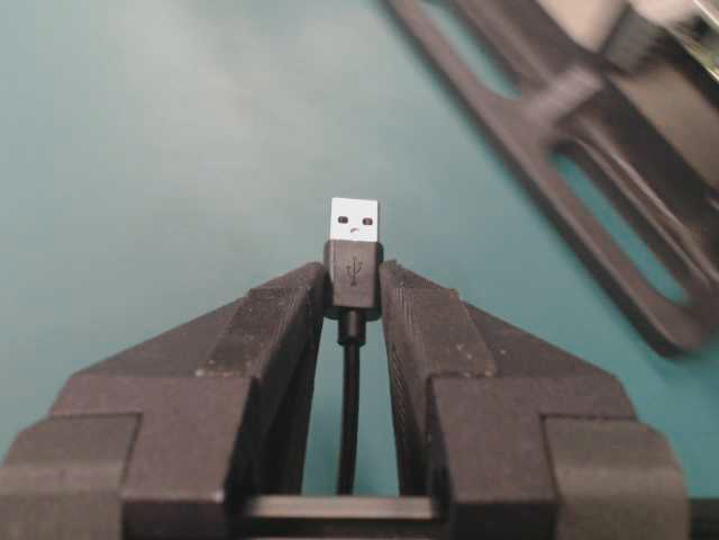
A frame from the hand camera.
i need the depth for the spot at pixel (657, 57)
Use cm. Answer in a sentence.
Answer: The range from the camera to the spot at pixel (657, 57) is 23.3 cm.
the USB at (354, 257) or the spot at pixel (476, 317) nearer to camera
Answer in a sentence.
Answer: Looking at the USB at (354, 257) and the spot at pixel (476, 317), the camera sits closer to the spot at pixel (476, 317).
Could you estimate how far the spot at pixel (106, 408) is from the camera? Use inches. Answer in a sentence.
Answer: Seen from the camera, the spot at pixel (106, 408) lies at a depth of 3.1 in.
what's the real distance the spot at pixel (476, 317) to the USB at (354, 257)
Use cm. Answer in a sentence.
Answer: The distance separating the spot at pixel (476, 317) and the USB at (354, 257) is roughly 6.0 cm.
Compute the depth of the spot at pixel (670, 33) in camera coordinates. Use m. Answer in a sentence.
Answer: Along the camera's viewing axis, the spot at pixel (670, 33) is 0.231 m out.
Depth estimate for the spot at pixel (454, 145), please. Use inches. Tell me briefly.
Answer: The depth of the spot at pixel (454, 145) is 10.1 in.
